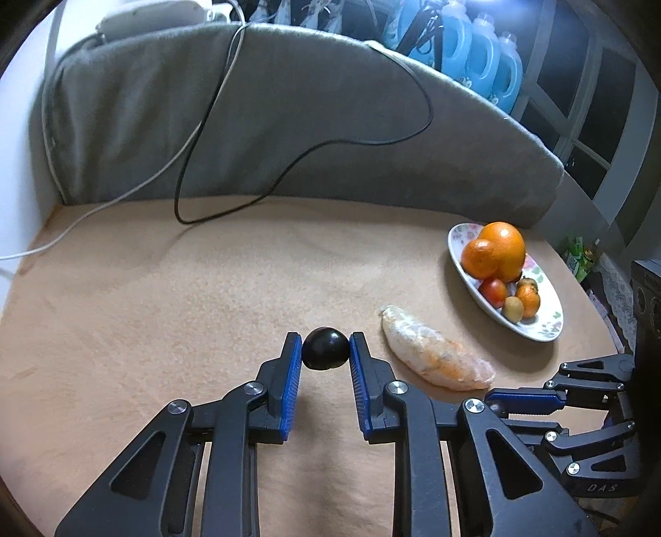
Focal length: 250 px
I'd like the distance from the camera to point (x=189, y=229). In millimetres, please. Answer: 209
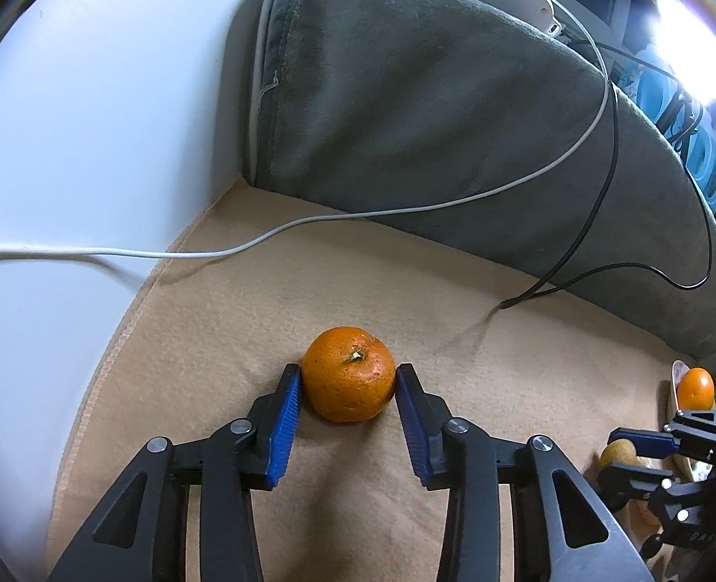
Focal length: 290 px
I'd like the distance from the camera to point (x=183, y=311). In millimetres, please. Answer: 129
